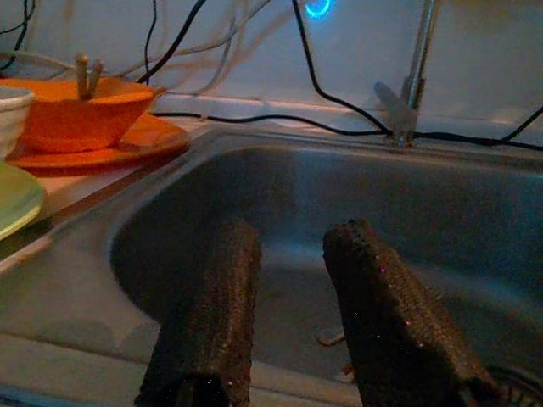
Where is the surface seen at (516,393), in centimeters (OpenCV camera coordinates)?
(23.5, 18.5, 32.9)

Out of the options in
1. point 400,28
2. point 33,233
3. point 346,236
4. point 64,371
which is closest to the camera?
point 346,236

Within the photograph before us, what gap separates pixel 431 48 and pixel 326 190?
23.3 cm

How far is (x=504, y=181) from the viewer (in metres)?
0.390

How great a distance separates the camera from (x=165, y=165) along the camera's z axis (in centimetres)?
31.7

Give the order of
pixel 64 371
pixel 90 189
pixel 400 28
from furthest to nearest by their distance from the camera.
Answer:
pixel 400 28 → pixel 90 189 → pixel 64 371

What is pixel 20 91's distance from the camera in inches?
8.07

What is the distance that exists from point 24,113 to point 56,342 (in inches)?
5.61

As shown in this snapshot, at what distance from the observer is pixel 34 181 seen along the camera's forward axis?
0.226 m

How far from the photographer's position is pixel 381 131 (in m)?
0.475

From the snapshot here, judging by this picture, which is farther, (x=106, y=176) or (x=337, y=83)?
(x=337, y=83)

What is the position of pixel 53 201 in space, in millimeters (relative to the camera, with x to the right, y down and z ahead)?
(-148, 0, 229)

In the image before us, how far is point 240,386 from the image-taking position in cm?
6.1

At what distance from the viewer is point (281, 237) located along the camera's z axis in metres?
0.445

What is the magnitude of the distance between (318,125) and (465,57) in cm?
20.6

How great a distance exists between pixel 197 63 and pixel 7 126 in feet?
1.186

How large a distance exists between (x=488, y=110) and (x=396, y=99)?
0.523 ft

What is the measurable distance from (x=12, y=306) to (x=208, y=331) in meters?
0.123

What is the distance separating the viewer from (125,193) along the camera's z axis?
253 mm

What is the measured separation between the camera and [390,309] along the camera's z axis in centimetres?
6.6

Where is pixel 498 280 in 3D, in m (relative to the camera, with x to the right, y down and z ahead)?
(0.277, 0.097, 0.415)

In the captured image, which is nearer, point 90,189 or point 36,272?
point 36,272

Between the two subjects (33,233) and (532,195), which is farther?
(532,195)
